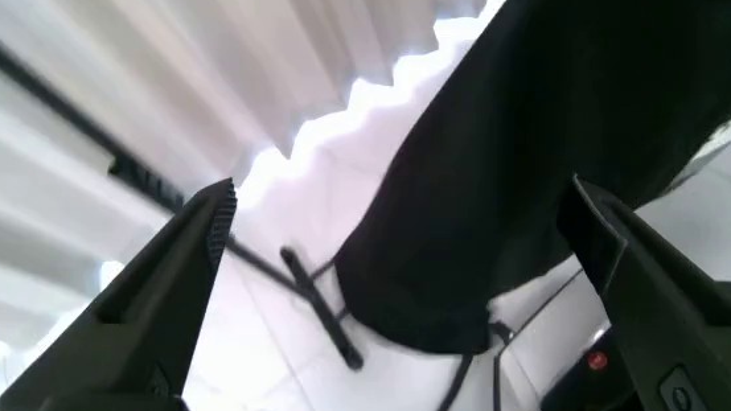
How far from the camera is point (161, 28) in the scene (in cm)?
88.6

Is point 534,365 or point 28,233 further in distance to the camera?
point 28,233

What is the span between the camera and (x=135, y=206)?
1137 millimetres

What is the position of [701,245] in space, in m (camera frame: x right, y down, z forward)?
(0.776, 0.092, 0.982)

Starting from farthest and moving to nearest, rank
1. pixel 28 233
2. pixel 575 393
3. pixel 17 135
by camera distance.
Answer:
pixel 28 233 > pixel 17 135 > pixel 575 393

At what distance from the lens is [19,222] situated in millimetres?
997

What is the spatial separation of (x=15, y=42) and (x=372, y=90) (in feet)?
2.892

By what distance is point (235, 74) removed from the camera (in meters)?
1.042

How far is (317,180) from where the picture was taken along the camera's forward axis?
1285mm

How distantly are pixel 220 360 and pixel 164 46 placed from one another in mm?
776

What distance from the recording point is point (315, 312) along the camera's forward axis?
3.555 ft

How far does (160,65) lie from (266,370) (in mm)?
769

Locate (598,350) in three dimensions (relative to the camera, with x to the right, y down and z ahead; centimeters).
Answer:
(39.7, 24.9, 72.7)

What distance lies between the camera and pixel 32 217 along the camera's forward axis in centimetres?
100.8

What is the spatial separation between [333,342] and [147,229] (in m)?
0.636

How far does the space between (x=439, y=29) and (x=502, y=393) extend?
102.0 centimetres

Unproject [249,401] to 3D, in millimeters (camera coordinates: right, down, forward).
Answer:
(-288, 484, 1050)

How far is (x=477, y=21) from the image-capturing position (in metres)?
1.358

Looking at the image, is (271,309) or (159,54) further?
(271,309)

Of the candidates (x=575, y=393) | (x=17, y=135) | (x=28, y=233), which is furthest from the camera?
(x=28, y=233)

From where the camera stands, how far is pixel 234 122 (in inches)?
45.21

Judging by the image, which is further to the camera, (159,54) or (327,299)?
(327,299)

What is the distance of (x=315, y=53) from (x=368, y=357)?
784 millimetres
